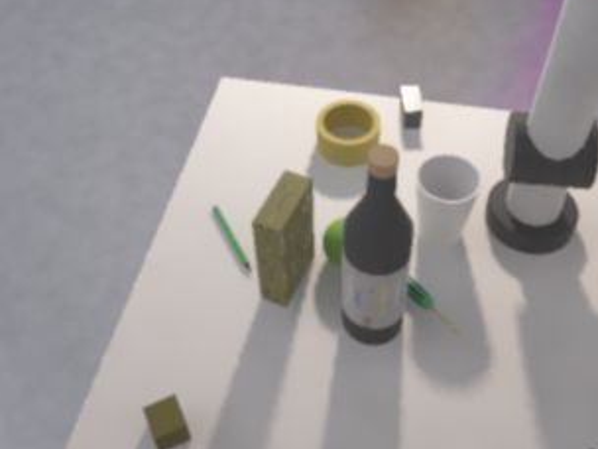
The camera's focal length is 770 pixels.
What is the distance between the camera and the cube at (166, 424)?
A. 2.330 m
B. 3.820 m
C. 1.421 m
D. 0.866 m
D
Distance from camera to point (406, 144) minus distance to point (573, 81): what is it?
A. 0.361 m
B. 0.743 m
A
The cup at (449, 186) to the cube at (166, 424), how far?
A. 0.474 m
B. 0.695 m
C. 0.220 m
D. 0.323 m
A
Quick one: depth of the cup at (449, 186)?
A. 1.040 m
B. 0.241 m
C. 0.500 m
A
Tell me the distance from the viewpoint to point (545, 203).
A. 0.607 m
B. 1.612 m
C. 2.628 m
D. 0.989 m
D
